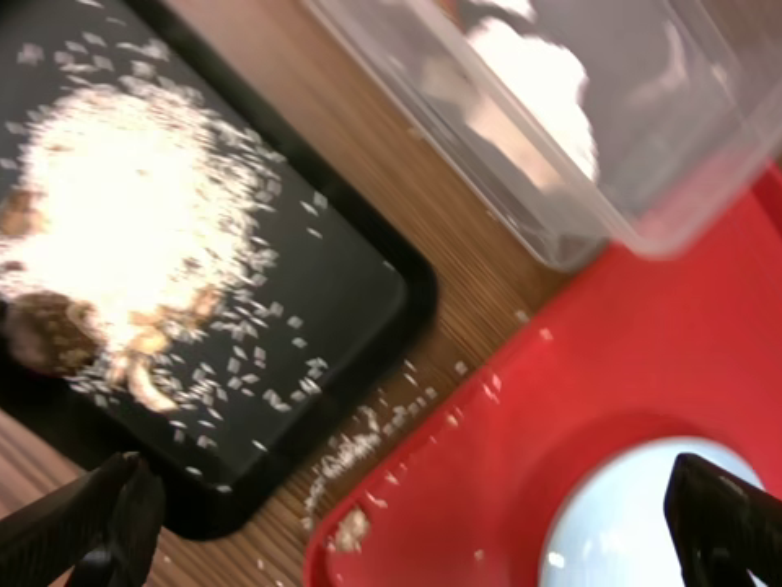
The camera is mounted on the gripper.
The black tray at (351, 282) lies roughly 21.9 cm from the fingertips.
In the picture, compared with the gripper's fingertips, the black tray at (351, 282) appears higher.
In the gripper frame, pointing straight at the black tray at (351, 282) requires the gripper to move down.
